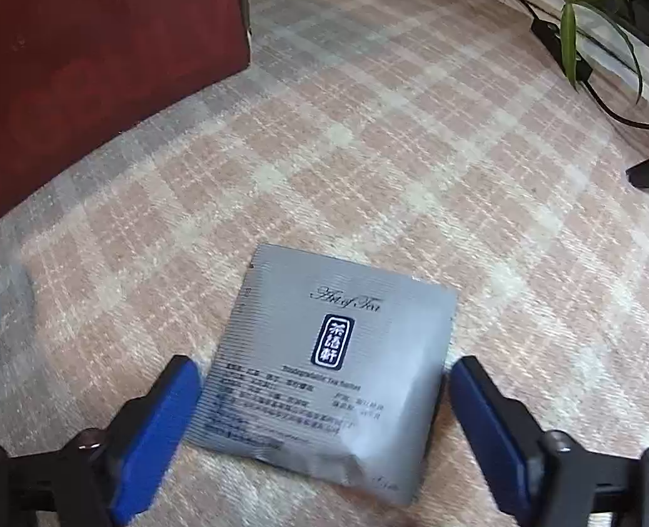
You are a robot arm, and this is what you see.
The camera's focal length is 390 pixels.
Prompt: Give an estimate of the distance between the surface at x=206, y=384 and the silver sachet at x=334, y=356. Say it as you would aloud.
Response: forty-two millimetres

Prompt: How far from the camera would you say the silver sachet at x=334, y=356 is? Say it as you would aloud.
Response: one hundred seventeen millimetres

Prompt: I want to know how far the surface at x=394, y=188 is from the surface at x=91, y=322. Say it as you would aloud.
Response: one hundred thirty-three millimetres

